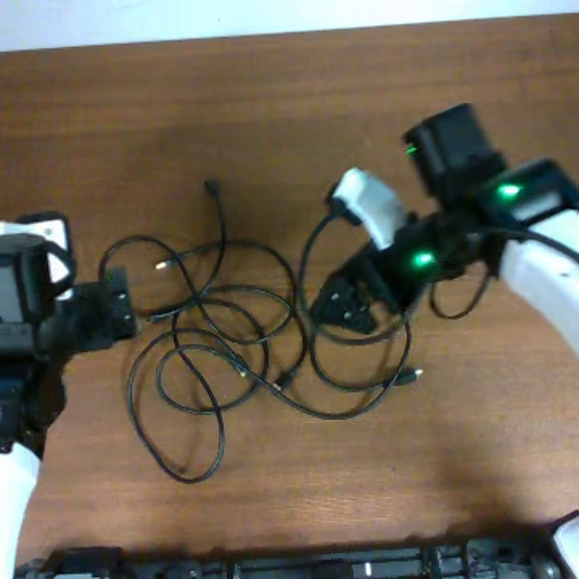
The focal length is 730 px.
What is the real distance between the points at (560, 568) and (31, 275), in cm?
54.8
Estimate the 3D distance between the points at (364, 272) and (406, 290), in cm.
4.3
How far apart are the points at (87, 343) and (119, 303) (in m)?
0.047
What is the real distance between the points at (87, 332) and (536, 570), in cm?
49.3
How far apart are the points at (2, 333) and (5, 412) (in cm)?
7.3
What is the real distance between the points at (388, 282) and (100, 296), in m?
0.258
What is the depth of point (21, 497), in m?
0.487
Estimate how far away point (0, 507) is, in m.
0.461
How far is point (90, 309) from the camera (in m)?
0.662
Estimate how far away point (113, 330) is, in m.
0.692
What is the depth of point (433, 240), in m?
0.639
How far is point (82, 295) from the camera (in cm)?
65.8
